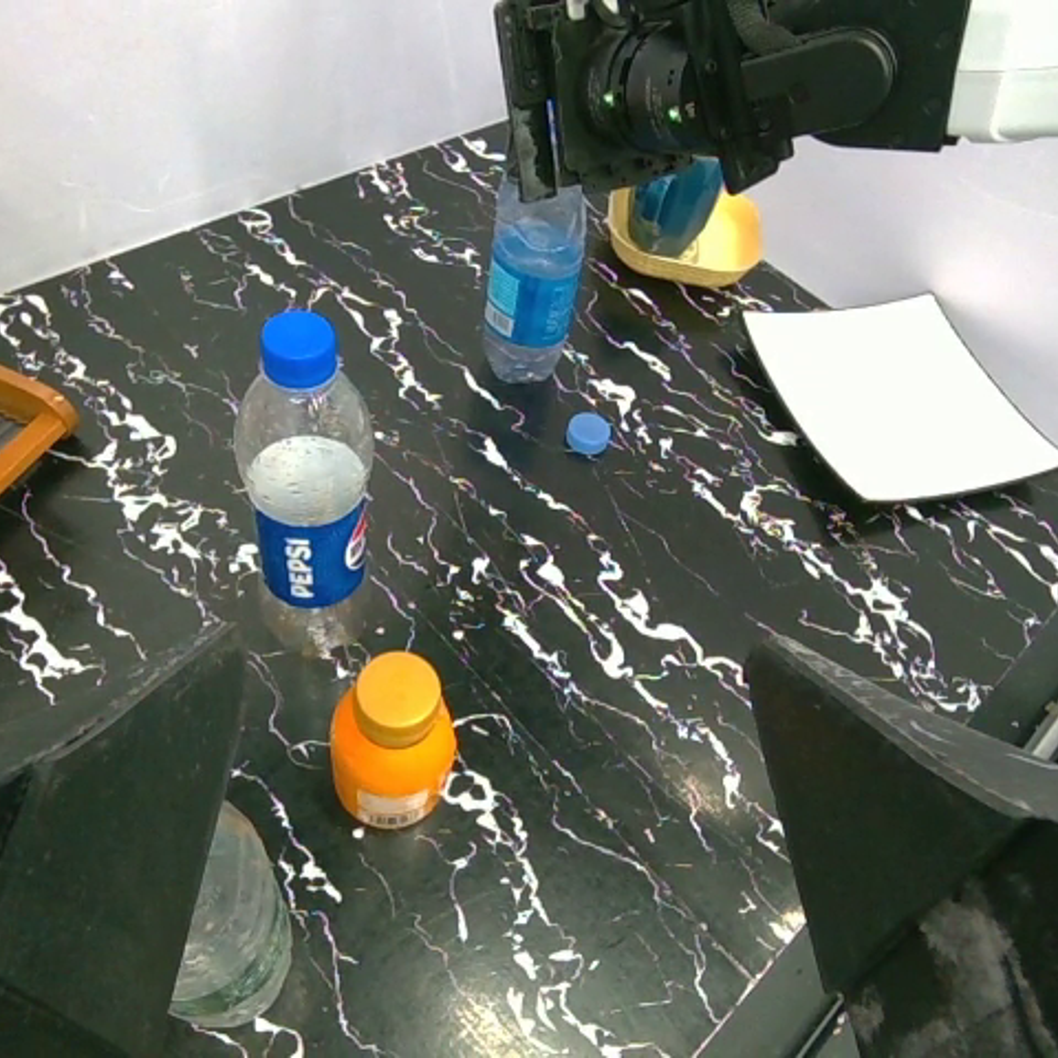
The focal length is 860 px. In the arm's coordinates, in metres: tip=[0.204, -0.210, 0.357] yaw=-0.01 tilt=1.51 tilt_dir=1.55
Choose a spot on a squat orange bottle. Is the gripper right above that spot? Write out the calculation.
Squat orange bottle: pixel (391, 728)
Where the gripper would land: (405, 990)
Gap right in the image ≈ -0.019 m
Gap up in the image ≈ 0.087 m
Image right, in the arm's axes = (cos(yaw), sin(yaw)) = (cos(-0.01), sin(-0.01)) = (1.000, -0.010)
Image up, in the arm's axes = (-sin(yaw), cos(yaw)) = (0.010, 1.000)
Move = gap right · image right + gap up · image up = -0.019 · (1.000, -0.010) + 0.087 · (0.010, 1.000) = (-0.018, 0.087) m
New position = tip + move = (0.204, -0.210) + (-0.018, 0.087) = (0.186, -0.123) m
Length of the move = √((-0.018)² + 0.087²) = 0.089 m
Lined up (within 0.02 m)? 0.089 ≥ 0.02, so no
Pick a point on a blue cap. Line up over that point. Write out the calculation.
Blue cap: pixel (298, 340)
Where the gripper would land: (405, 990)
Gap right in the image ≈ -0.071 m
Gap up in the image ≈ 0.195 m
Image right, in the arm's axes = (cos(yaw), sin(yaw)) = (cos(-0.01), sin(-0.01)) = (1.000, -0.010)
Image up, in the arm's axes = (-sin(yaw), cos(yaw)) = (0.010, 1.000)
Move = gap right · image right + gap up · image up = -0.071 · (1.000, -0.010) + 0.195 · (0.010, 1.000) = (-0.069, 0.196) m
New position = tip + move = (0.204, -0.210) + (-0.069, 0.196) = (0.135, -0.014) m
Length of the move = √((-0.069)² + 0.196²) = 0.208 m
Lined up before the move (within 0.02 m)? 0.208 ≥ 0.02, so no
